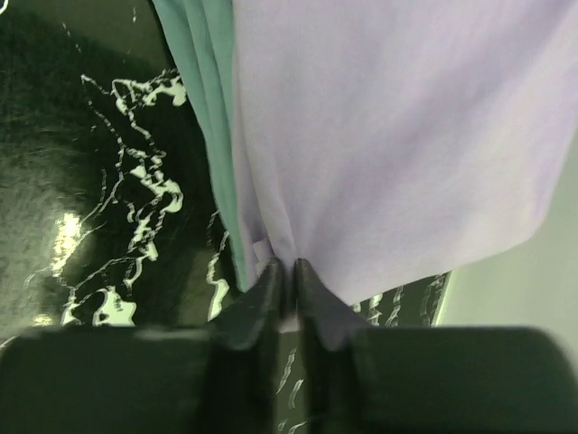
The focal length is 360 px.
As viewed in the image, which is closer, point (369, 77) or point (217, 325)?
point (217, 325)

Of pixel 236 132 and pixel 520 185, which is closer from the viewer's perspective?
pixel 236 132

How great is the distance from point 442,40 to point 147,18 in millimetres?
157

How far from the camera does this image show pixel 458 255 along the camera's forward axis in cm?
23.8

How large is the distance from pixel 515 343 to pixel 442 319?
327mm

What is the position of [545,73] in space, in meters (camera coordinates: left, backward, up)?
(-0.170, -0.235, 0.099)

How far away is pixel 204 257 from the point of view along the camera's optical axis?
0.207 m

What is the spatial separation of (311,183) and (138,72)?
0.103 metres

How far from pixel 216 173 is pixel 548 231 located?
1.001 ft

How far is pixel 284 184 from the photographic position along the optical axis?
6.25 inches

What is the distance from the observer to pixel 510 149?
0.240 meters

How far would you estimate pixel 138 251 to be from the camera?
0.189m

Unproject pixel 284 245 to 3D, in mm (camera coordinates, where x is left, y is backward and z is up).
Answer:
(3, -144, -10)

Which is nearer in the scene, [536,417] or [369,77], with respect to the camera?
[536,417]

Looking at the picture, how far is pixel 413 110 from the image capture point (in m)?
0.198

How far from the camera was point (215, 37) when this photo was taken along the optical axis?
0.155 meters

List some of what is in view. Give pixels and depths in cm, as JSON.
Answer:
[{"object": "teal-blue t-shirt", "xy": [203, 90], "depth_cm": 18.3}, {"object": "lavender t-shirt", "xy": [397, 136], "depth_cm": 19.6}]

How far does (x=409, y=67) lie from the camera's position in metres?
0.190
